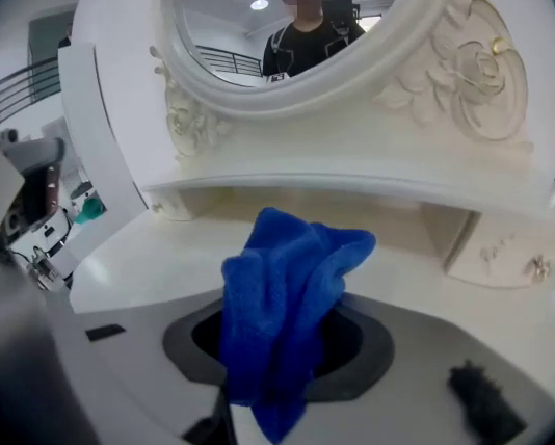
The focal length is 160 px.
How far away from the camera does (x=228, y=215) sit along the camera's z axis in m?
0.277

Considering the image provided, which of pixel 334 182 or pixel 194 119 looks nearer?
pixel 334 182

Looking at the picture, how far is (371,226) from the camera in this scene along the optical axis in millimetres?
181

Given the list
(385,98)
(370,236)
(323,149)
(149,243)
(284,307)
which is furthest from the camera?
(149,243)

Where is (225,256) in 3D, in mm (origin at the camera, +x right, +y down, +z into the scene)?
(-68, 44, 197)

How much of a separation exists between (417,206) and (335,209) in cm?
12.1

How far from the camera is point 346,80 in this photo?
4.94 inches

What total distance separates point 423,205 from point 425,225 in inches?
1.33

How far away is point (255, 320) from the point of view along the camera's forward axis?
65mm

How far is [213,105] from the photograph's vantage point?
0.220 meters

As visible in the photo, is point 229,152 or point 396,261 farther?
point 229,152

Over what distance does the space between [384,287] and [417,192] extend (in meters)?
0.088

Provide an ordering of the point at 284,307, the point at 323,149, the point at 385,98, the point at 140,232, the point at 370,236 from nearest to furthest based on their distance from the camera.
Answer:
the point at 284,307
the point at 370,236
the point at 385,98
the point at 323,149
the point at 140,232

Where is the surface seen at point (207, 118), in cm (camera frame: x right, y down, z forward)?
(-14.1, -20.4, 25.6)

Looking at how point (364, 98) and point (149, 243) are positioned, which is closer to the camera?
point (364, 98)

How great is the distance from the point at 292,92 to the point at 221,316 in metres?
0.233

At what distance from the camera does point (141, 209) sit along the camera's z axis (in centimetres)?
92.2

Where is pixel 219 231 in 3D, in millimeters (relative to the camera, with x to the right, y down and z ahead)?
(-93, 15, 245)

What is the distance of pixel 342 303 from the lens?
3.02 inches

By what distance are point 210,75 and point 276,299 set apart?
360 millimetres

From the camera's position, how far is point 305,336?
0.070 metres

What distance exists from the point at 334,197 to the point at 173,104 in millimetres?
411

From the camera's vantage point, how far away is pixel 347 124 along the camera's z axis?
166 mm
